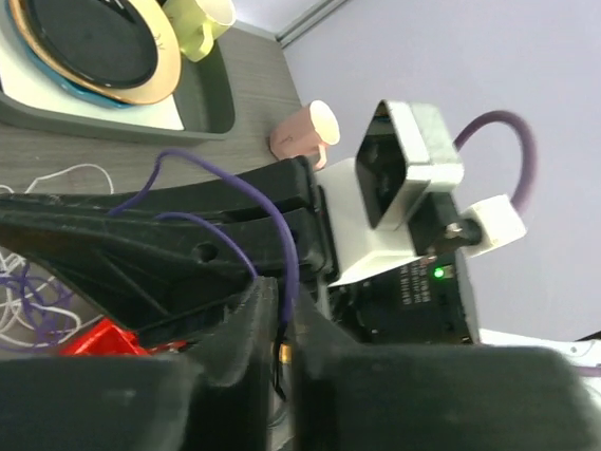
The spot at pixel (222,336) vs the spot at pixel (194,277): is the first one farther from the camera?
A: No
B: Yes
A
Checking: how far is the spot at pixel (563,255) from my camera right now?
A: 45.8cm
B: 112.1cm
C: 175.3cm
D: 71.7cm
D
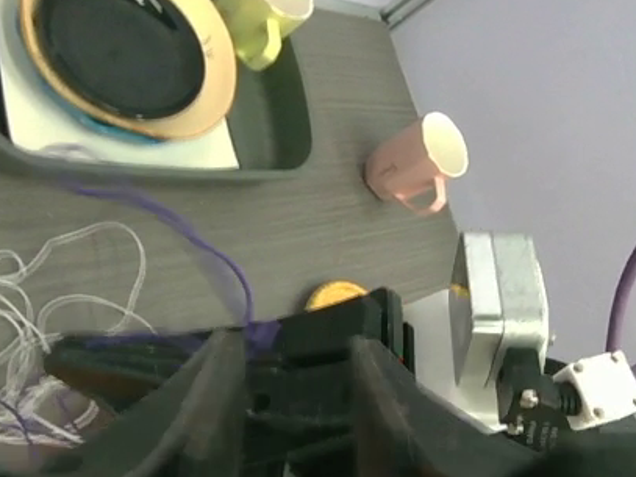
The spot at pixel (63,307) vs the spot at pixel (566,32): is the first one farther from the camera?
A: Yes
B: No
B
Checking: how far is the spot at pixel (530,130) from my camera right now?
A: 59.5cm
B: 85.8cm
C: 41.3cm
B
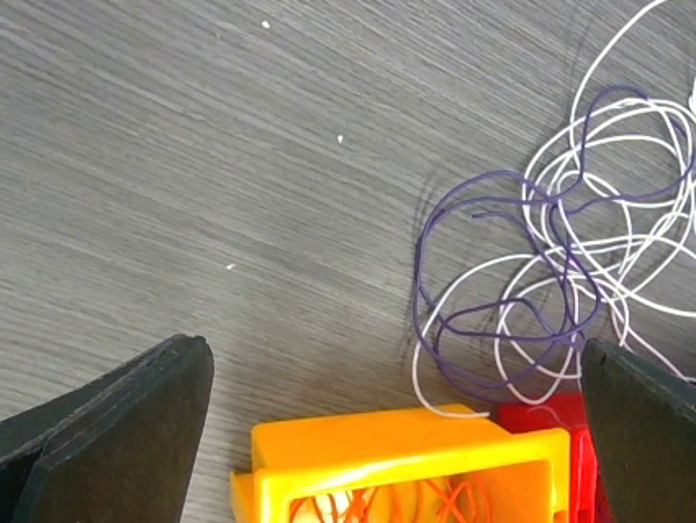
Checking: how far is the spot at pixel (216,405) from my camera right now?
A: 96.5cm
B: 27.7cm
C: 51.7cm
B
